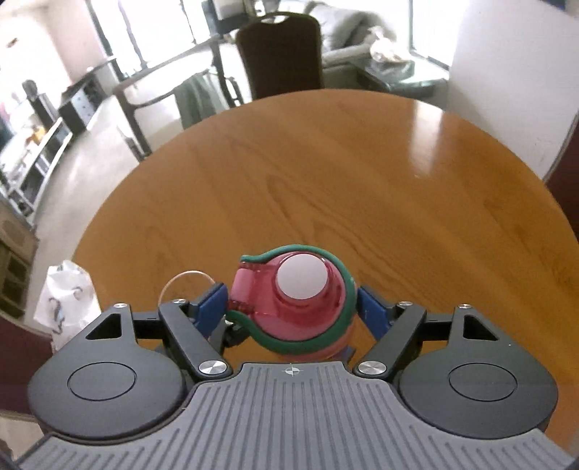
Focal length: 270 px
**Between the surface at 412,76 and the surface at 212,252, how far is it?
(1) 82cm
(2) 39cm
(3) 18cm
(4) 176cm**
4

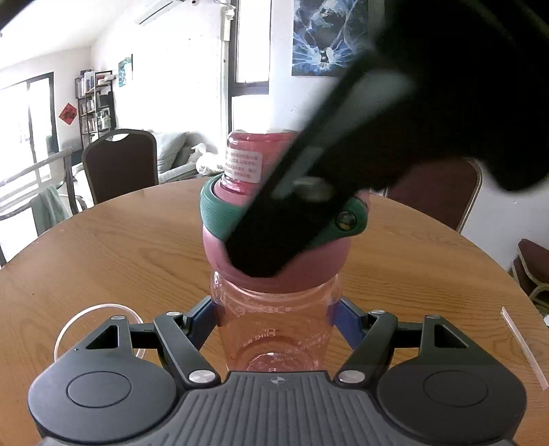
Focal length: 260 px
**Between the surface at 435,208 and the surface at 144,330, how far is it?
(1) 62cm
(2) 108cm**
2

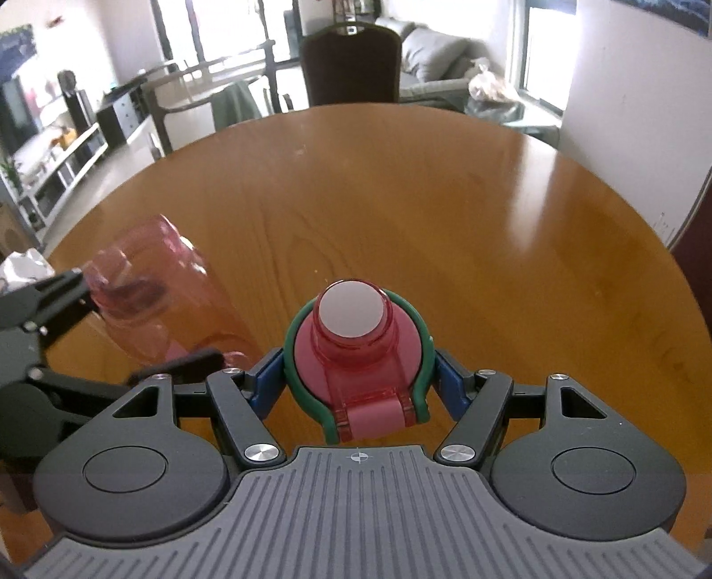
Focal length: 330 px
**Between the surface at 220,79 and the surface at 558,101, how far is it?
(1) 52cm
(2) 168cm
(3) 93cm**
2

